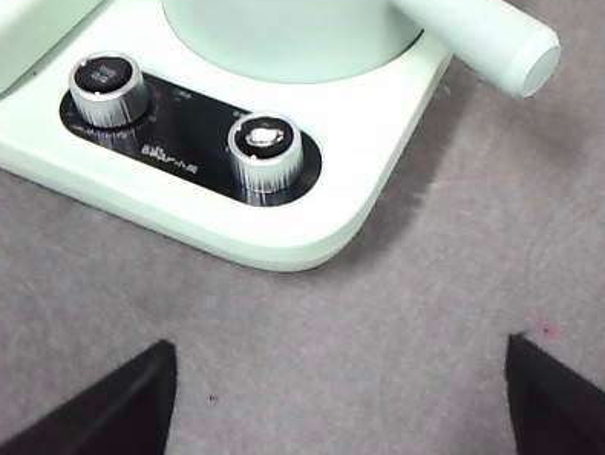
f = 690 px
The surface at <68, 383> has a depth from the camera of 32 cm.
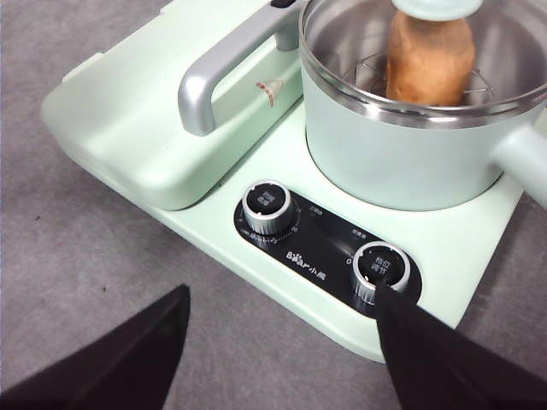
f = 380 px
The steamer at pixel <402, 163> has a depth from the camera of 23 cm.
